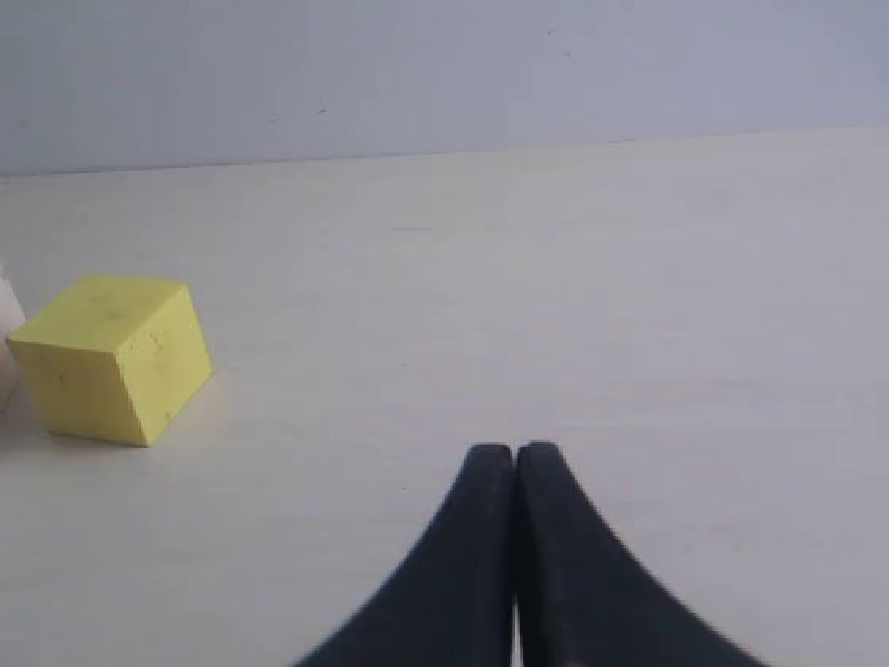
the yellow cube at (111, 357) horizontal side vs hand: left
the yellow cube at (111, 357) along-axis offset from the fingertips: 227 millimetres
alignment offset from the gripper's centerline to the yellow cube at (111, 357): left: 178 millimetres, down: 83 millimetres
